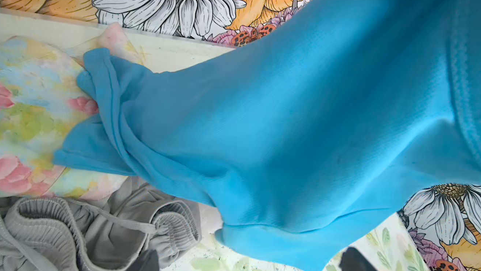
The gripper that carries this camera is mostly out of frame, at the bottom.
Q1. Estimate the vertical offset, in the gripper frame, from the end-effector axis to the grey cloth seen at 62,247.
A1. Down by 11.9 centimeters

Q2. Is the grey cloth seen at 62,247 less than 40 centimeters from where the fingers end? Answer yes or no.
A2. Yes

